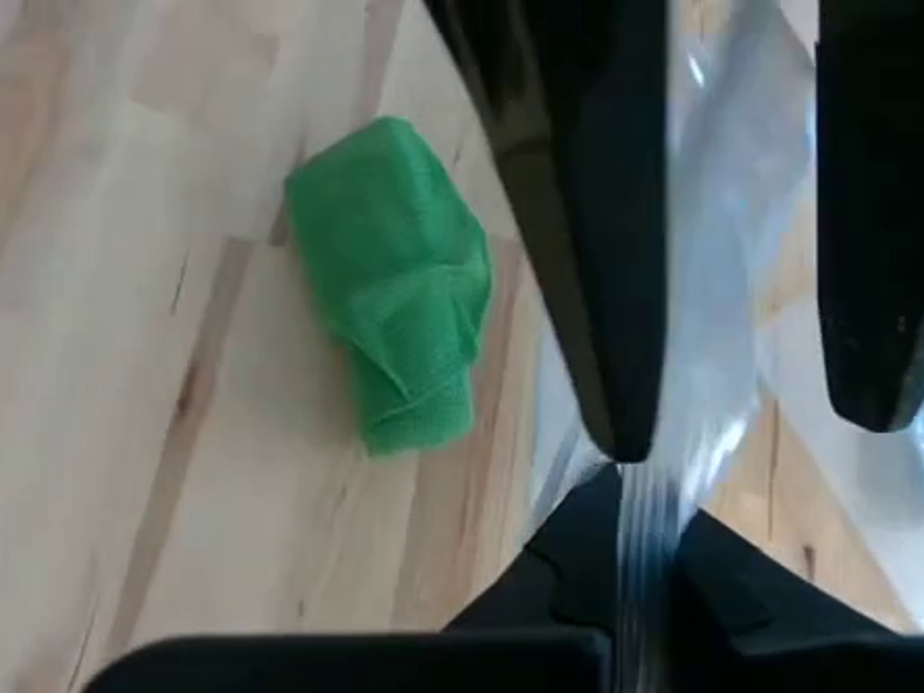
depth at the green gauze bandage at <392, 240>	23.4 cm
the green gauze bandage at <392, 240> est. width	6.5 cm
